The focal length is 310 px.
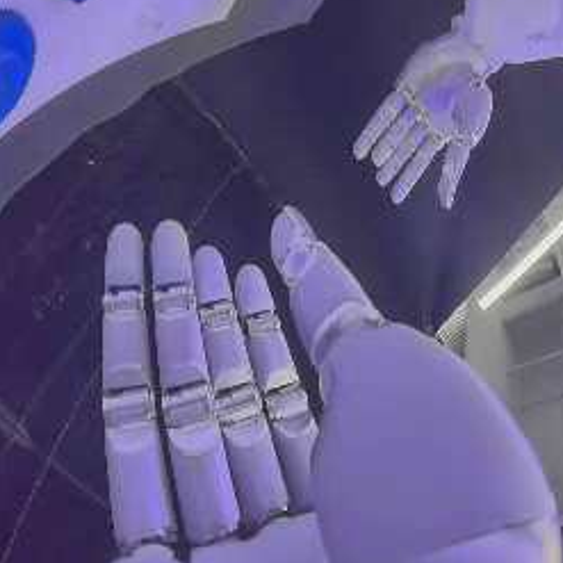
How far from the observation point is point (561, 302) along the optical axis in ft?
6.571

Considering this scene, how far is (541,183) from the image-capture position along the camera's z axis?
910 millimetres

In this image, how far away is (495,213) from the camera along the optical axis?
100.9 centimetres

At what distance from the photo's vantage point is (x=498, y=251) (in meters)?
1.071

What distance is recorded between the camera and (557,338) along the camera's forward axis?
1.998 m
